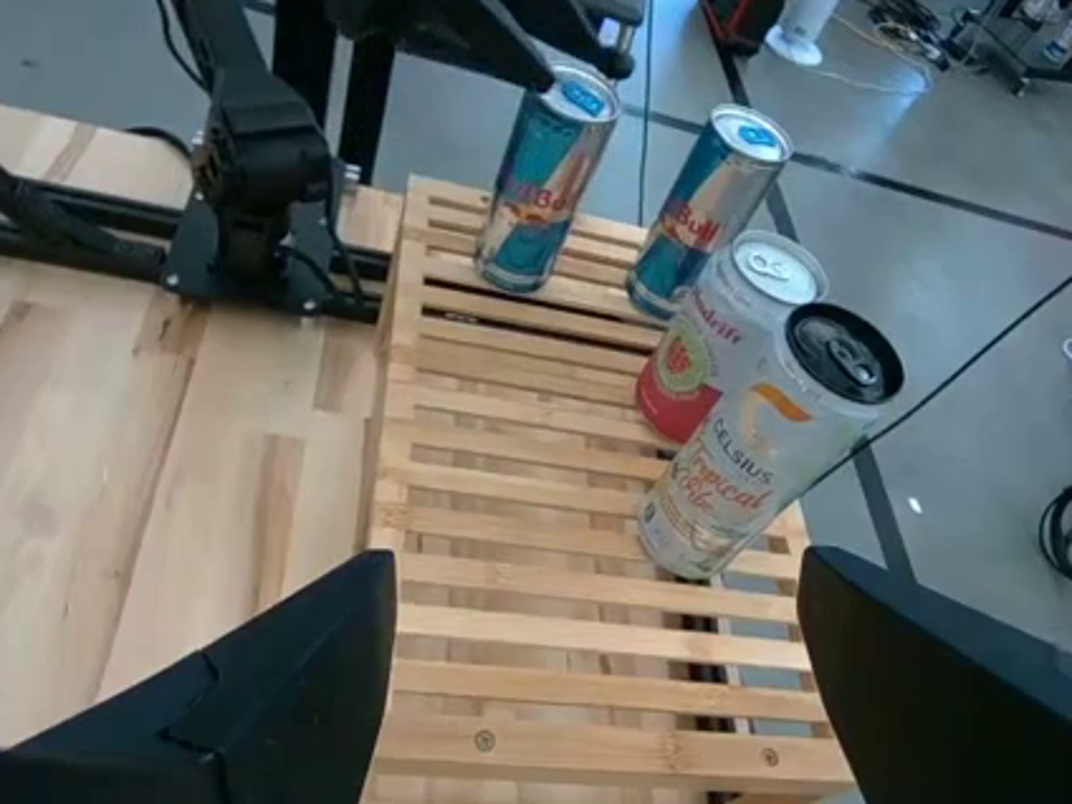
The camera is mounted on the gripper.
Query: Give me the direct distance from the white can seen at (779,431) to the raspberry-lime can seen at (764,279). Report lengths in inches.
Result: 4.2 in
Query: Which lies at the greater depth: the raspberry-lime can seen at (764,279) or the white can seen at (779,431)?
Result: the raspberry-lime can
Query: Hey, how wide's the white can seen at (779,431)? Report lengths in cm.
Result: 5.3 cm
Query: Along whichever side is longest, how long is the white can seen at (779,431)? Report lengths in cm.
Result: 15.7 cm
